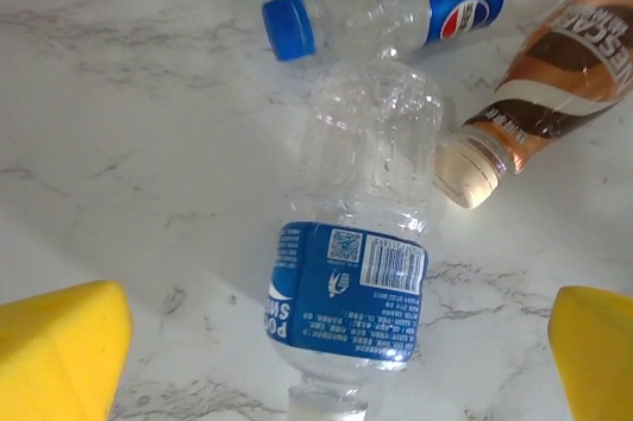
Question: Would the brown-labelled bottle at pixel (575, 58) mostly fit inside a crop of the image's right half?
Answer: yes

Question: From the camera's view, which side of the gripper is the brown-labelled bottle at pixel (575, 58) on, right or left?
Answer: right

